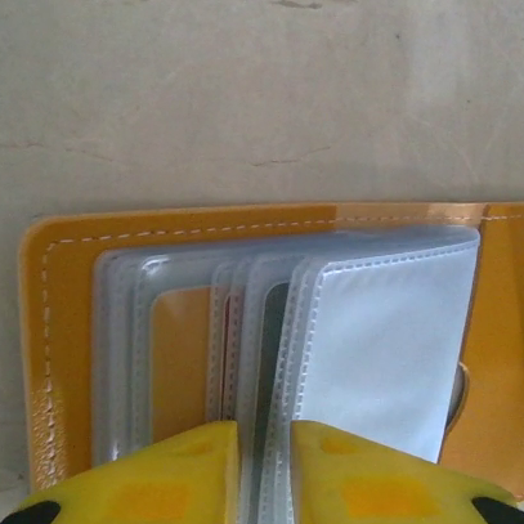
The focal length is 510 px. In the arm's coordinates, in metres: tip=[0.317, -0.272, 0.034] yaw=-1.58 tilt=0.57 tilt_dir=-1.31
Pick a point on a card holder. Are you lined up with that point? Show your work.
Card holder: at (370, 332)
Spot straight below the gripper: (263, 447)
Error right in the picture ~ 0.022 m
Error up in the picture ~ 0.018 m
Picture right, in the arm's axes = (cos(yaw), sin(yaw)) = (cos(-1.58), sin(-1.58)) = (-0.009, -1.000)
Picture up, in the arm's axes = (-sin(yaw), cos(yaw)) = (1.000, -0.009)
Move = error right * picture right + error up * picture up = 0.022 * (-0.009, -1.000) + 0.018 * (1.000, -0.009) = (0.018, -0.022) m
Target = tip + move = (0.317, -0.272) + (0.018, -0.022) = (0.335, -0.294) m
Distance to move = sqrt(0.018**2 + (-0.022)**2) = 0.028 m
Lined up (within 0.02 m)? 0.028 >= 0.02, so no
